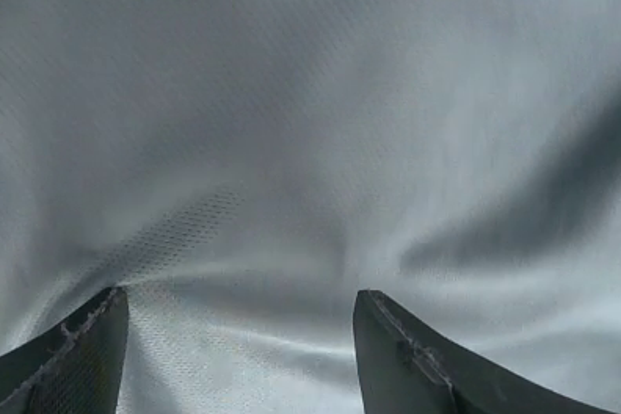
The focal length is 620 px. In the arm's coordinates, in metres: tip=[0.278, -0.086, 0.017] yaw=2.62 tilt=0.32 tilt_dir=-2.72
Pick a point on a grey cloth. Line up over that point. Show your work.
Grey cloth: pixel (245, 83)
Going straight down, the gripper lands at: (240, 282)
Gap right in the picture ≈ 0.001 m
Gap up in the picture ≈ 0.052 m
Picture right, in the arm's axes = (cos(yaw), sin(yaw)) = (cos(2.62), sin(2.62)) = (-0.867, 0.498)
Picture up, in the arm's axes = (-sin(yaw), cos(yaw)) = (-0.498, -0.867)
Move = gap right · picture right + gap up · picture up = 0.001 · (-0.867, 0.498) + 0.052 · (-0.498, -0.867) = (-0.027, -0.045) m
Target = tip + move = (0.278, -0.086) + (-0.027, -0.045) = (0.251, -0.131) m
Distance to move = √((-0.027)² + (-0.045)²) = 0.052 m
Lined up already (within 0.02 m)? 0.052 ≥ 0.02, so no
